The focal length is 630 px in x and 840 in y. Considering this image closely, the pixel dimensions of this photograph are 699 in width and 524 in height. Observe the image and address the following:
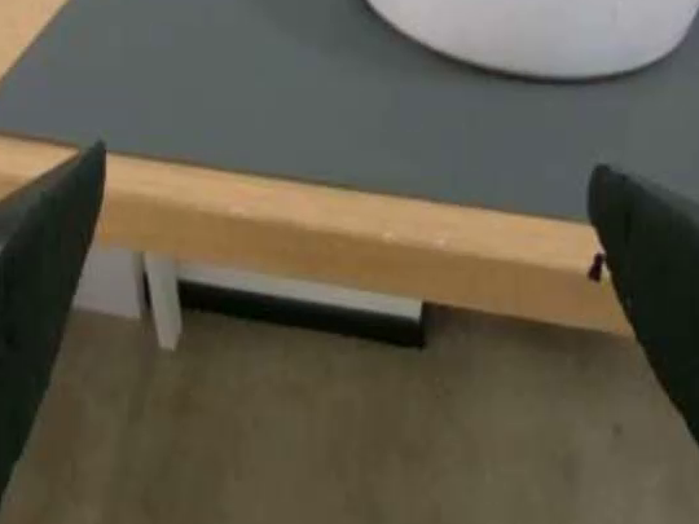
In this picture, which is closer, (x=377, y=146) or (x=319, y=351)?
(x=377, y=146)

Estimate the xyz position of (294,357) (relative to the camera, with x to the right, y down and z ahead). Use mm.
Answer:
(-105, 133, 1206)

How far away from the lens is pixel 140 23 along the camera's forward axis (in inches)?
13.14

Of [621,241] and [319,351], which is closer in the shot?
[621,241]

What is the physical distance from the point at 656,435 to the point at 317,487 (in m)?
0.597

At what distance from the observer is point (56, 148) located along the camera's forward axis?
0.876ft

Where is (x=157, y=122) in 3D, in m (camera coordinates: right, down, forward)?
(-0.089, -0.049, 0.281)

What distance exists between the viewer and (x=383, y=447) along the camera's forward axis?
110.4 cm

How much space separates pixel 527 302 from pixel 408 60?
12.2 centimetres

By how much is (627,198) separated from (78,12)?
319 millimetres

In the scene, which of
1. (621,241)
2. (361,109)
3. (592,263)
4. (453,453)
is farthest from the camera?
(453,453)

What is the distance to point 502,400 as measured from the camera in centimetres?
117.5

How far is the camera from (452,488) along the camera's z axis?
3.509 feet

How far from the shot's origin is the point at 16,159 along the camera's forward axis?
0.262 meters

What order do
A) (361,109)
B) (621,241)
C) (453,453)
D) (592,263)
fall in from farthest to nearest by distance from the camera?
1. (453,453)
2. (361,109)
3. (592,263)
4. (621,241)

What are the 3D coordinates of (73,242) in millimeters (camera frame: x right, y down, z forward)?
(-49, -3, 108)

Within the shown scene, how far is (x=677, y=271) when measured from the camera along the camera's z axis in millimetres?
103

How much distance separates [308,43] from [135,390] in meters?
0.925

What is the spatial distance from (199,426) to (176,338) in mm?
163

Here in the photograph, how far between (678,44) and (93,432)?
3.304 ft

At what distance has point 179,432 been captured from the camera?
1088mm

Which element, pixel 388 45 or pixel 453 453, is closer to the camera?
pixel 388 45

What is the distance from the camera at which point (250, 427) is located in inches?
43.50
